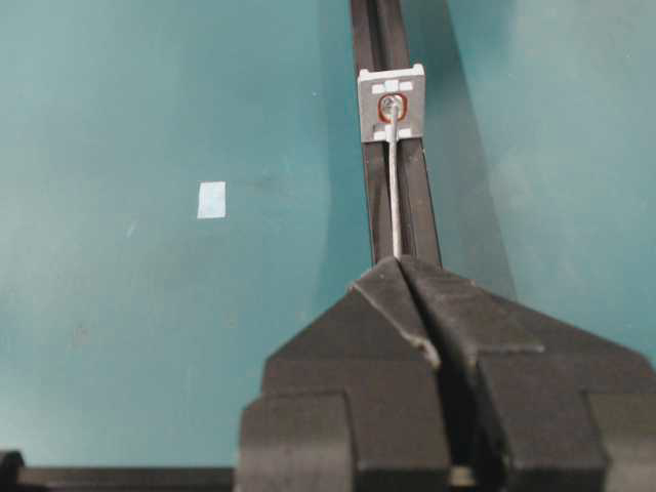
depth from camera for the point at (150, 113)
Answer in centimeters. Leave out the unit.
28.9
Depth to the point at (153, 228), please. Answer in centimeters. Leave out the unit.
25.4
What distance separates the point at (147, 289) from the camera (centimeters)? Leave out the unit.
23.9
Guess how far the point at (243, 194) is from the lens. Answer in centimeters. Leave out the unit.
25.9
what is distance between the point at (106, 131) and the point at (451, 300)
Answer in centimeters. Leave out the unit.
21.7
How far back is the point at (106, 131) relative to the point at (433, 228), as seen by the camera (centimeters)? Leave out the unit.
8.8
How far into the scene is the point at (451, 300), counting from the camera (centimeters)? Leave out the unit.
11.1
